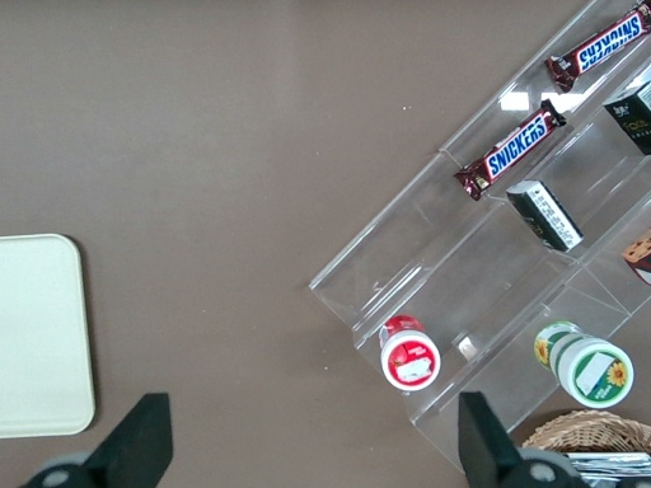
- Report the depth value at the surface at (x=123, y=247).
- 63.3 centimeters.
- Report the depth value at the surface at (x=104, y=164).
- 62.3 centimeters.
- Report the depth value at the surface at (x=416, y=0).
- 59.0 centimeters.
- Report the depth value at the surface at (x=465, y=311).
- 61.8 centimeters.
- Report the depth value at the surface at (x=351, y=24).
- 59.5 centimeters.
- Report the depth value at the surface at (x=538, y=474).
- 10.0 centimeters.
